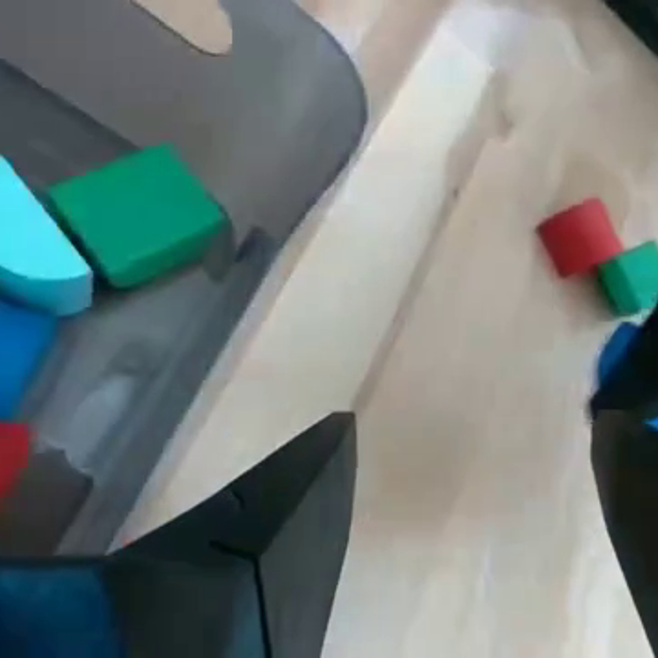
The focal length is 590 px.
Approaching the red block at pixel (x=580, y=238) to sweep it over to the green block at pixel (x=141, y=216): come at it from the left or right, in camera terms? right
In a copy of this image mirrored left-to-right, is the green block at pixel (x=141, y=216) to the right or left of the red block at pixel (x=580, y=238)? right
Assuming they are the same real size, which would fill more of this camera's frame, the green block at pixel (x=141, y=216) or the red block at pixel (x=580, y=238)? the green block
